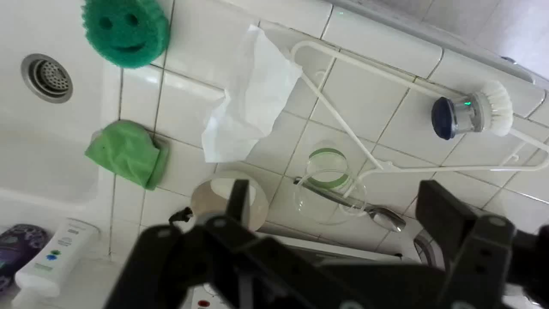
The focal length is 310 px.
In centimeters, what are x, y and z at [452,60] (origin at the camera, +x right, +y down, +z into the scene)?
(23.1, -12.4, 41.1)

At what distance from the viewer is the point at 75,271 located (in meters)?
0.66

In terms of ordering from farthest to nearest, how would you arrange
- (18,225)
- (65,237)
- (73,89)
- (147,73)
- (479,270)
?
1. (73,89)
2. (18,225)
3. (65,237)
4. (147,73)
5. (479,270)

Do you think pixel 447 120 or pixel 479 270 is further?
pixel 447 120

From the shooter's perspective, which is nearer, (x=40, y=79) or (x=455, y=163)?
(x=455, y=163)

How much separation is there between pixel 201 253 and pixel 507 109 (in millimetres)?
421

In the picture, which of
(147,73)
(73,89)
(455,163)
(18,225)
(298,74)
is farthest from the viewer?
(73,89)

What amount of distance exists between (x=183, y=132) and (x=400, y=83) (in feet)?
1.09

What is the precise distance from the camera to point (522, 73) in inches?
16.53

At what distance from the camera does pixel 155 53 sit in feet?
1.34

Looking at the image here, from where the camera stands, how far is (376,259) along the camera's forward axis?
59.6cm

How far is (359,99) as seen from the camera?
0.45 meters

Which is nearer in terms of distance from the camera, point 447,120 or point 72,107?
point 447,120

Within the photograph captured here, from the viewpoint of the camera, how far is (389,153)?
0.49 metres

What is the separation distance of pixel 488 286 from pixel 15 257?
0.77 meters

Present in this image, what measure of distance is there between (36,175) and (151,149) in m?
0.32

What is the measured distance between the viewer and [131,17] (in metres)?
0.39

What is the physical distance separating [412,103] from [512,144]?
0.17 metres

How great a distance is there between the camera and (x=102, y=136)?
1.682 ft

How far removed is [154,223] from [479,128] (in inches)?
22.42

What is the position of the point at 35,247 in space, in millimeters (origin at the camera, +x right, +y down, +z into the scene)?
(-474, 183, 623)

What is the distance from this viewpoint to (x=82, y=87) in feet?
2.32

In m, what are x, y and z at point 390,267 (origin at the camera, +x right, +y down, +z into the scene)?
(0.035, 0.034, 0.095)
